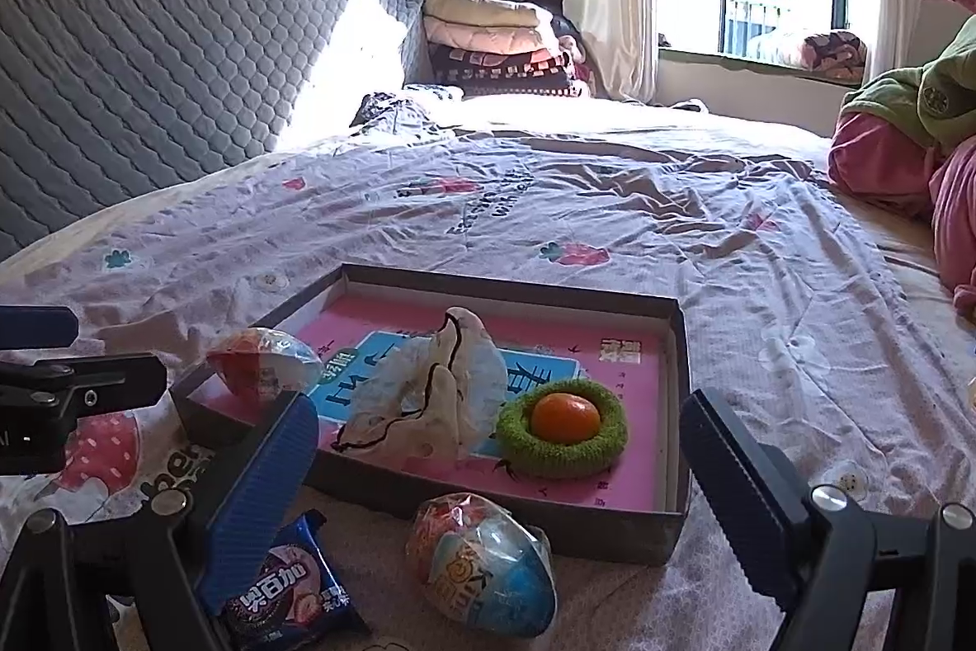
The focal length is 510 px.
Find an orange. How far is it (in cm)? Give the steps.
Pixel: (559, 417)
Endpoints: (531, 413), (600, 423)
Size in pixels = √((600 - 531)² + (423 - 413)²) = 70 px
Actual size ≈ 3.8 cm
Distance = focal length × actual size / size in pixels = 510 × 3.8 / 70 = 27.7 cm
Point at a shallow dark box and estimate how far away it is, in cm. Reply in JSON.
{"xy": [629, 536], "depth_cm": 19.7}
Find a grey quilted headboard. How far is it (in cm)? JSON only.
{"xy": [120, 56], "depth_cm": 65.6}
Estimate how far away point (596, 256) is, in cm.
54.9
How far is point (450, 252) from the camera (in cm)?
55.9
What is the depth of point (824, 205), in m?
0.67
